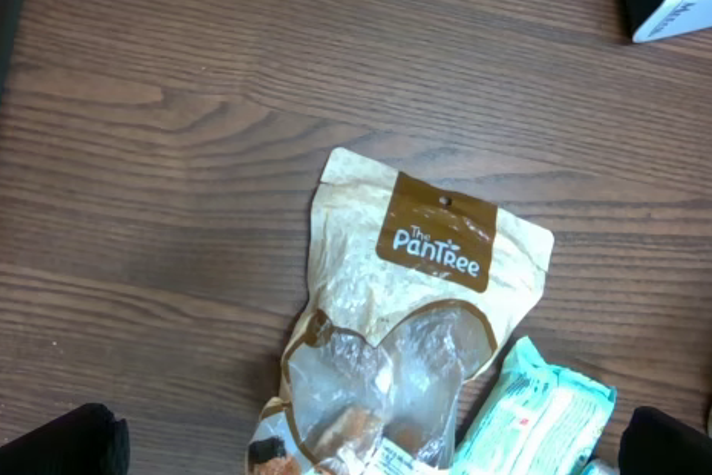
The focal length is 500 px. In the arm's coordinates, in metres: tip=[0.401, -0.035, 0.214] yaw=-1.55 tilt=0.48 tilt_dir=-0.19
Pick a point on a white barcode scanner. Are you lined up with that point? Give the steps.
White barcode scanner: pixel (671, 6)
Going straight down, the gripper lands at: (322, 320)
Gap right in the picture ≈ 0.201 m
Gap up in the picture ≈ 0.184 m
Picture right, in the arm's axes = (cos(yaw), sin(yaw)) = (cos(-1.55), sin(-1.55)) = (0.021, -1.000)
Picture up, in the arm's axes = (-sin(yaw), cos(yaw)) = (1.000, 0.021)
Move = gap right * picture right + gap up * picture up = 0.201 * (0.021, -1.000) + 0.184 * (1.000, 0.021) = (0.188, -0.197) m
New position = tip + move = (0.401, -0.035) + (0.188, -0.197) = (0.589, -0.232) m
Length of the move = sqrt(0.188^2 + (-0.197)^2) = 0.272 m
Lined up (within 0.02 m)? 0.272 >= 0.02, so no
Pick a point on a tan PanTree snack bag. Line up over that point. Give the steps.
Tan PanTree snack bag: pixel (429, 259)
Going straight down, the gripper lands at: (322, 320)
Gap right in the picture ≈ 0.061 m
Gap up in the picture ≈ 0.035 m
Picture right, in the arm's axes = (cos(yaw), sin(yaw)) = (cos(-1.55), sin(-1.55)) = (0.021, -1.000)
Picture up, in the arm's axes = (-sin(yaw), cos(yaw)) = (1.000, 0.021)
Move = gap right * picture right + gap up * picture up = 0.061 * (0.021, -1.000) + 0.035 * (1.000, 0.021) = (0.036, -0.060) m
New position = tip + move = (0.401, -0.035) + (0.036, -0.060) = (0.437, -0.095) m
Length of the move = sqrt(0.036^2 + (-0.060)^2) = 0.070 m
Lined up before the move (within 0.02 m)? 0.070 >= 0.02, so no
